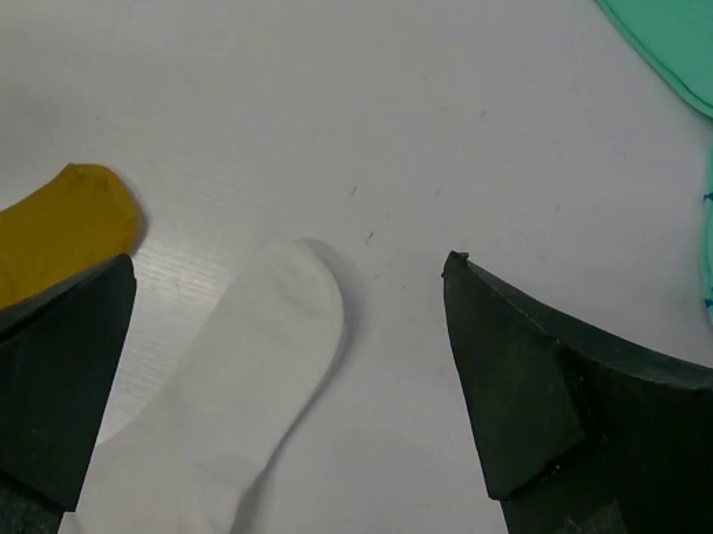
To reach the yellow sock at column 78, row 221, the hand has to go left.
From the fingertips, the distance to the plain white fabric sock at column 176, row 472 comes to 0.26 meters.
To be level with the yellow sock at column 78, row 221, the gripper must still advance 0.16 meters.
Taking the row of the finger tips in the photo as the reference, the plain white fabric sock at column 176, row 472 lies below it.
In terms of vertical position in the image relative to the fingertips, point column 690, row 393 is further down.
